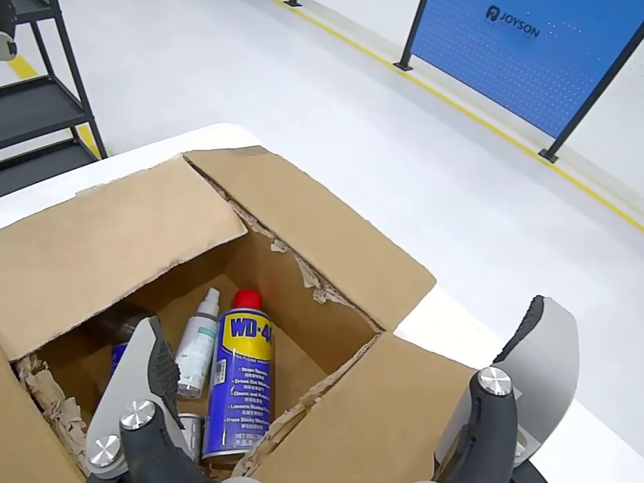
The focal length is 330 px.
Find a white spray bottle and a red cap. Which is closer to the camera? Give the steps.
White spray bottle: at (194, 358), depth ≈ 37.4 cm
Red cap: at (246, 298), depth ≈ 41.5 cm
Comparison: 37.4 < 41.5
Closer: white spray bottle
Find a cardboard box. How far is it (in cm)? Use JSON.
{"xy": [363, 404], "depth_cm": 25.3}
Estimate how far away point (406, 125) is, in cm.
219.6
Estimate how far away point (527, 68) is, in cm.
218.2
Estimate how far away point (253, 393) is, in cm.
33.8
